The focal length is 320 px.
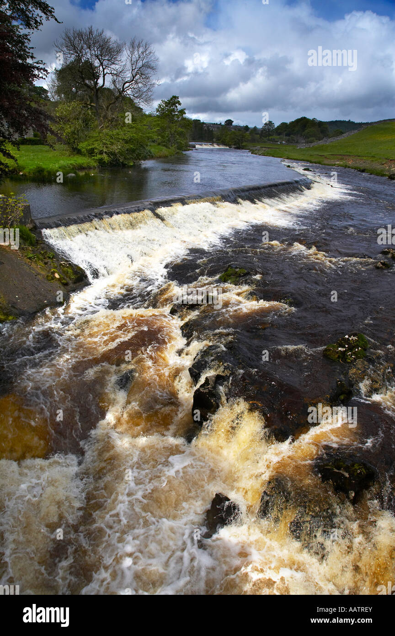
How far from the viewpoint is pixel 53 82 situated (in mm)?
53562

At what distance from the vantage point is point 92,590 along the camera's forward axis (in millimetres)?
4773

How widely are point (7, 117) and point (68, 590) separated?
11.9 m

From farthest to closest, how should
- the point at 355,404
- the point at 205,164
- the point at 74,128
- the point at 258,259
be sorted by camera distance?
the point at 205,164 > the point at 74,128 > the point at 258,259 > the point at 355,404

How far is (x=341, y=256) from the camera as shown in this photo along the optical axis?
16.4 meters

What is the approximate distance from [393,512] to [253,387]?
11.5ft

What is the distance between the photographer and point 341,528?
5211 millimetres

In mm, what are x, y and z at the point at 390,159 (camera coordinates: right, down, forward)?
(32052, -26272, 52719)

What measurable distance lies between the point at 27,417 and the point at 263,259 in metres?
12.1

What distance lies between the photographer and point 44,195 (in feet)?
64.4

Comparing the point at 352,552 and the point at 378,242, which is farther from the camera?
the point at 378,242

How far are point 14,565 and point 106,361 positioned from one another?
4.69m

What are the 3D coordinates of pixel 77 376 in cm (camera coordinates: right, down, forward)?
(-311, 152, 821)

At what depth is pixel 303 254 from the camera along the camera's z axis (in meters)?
16.3

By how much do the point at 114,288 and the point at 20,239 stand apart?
3.87 metres

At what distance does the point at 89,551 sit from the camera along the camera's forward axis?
517 centimetres

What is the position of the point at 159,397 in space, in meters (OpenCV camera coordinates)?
(-0.95, 1.99, 7.92)

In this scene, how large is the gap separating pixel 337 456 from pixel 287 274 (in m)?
9.08

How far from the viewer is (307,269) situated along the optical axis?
14617 millimetres

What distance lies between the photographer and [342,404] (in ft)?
24.5

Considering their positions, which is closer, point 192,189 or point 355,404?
point 355,404

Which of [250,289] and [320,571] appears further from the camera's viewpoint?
[250,289]

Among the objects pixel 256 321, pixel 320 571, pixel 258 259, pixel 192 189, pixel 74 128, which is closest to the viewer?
pixel 320 571
